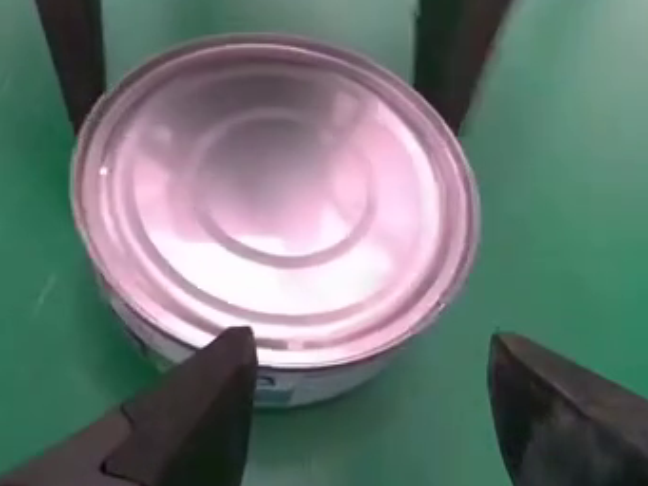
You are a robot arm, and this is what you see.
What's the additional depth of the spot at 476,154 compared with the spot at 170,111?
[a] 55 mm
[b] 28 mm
a

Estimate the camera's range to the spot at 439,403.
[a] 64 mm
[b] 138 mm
b

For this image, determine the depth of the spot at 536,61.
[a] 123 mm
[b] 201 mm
b

